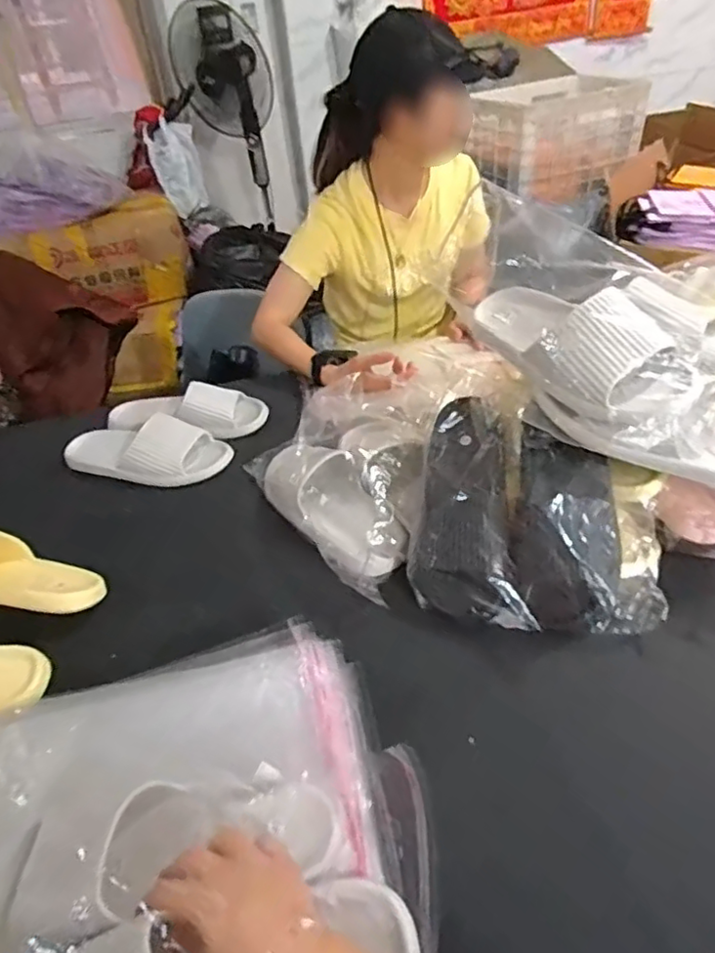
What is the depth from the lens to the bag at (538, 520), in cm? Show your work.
Edge pixels: (407, 550), (660, 548)
Actual size across the view ≈ 28.0 cm
Size in pixels = √((660 - 407)² + (550 - 548)²) = 253 px
Focal length ≈ 610 px
Distance = focal length × actual size / size in pixels = 610 × 28.0 / 253 = 67.5 cm
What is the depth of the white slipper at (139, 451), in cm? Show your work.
Edge pixels: (77, 437), (226, 468)
Actual size across the view ≈ 24.0 cm
Size in pixels = √((226 - 77)² + (468 - 437)²) = 152 px
Distance = focal length × actual size / size in pixels = 610 × 24.0 / 152 = 96.3 cm
